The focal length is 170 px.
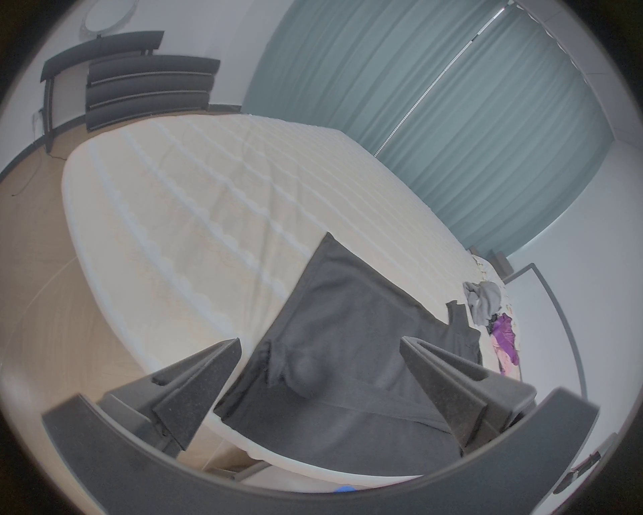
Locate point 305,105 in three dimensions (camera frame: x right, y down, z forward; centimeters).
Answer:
(-15.4, -149.5, 136.5)

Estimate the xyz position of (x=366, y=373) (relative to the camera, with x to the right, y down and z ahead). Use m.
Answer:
(0.058, 0.147, 0.193)

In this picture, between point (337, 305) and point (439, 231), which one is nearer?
point (337, 305)

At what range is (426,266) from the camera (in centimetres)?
48.1

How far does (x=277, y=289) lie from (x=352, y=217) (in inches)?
10.28

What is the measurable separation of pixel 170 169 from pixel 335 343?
0.359 metres

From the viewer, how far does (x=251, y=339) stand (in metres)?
0.159

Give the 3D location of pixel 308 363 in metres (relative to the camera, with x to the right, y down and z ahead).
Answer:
(-0.014, 0.114, 0.169)

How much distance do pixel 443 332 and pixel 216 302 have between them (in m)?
0.445

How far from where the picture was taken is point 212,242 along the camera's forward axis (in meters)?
0.190

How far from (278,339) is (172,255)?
0.487 ft

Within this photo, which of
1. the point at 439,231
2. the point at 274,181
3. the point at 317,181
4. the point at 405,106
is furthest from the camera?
the point at 405,106

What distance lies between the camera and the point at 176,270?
0.151 metres

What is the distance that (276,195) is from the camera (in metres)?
0.301

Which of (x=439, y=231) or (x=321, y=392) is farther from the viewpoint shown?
(x=439, y=231)

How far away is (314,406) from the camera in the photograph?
0.144m

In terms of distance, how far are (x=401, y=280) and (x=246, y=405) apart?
34.7 centimetres

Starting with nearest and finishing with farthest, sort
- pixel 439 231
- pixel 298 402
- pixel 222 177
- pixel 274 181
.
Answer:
1. pixel 298 402
2. pixel 222 177
3. pixel 274 181
4. pixel 439 231

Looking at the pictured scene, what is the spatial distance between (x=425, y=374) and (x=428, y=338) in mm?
300

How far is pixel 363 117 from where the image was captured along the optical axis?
4.081ft

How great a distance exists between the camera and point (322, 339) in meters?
0.194

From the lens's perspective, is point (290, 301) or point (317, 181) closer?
point (290, 301)

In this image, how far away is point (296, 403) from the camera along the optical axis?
0.138m
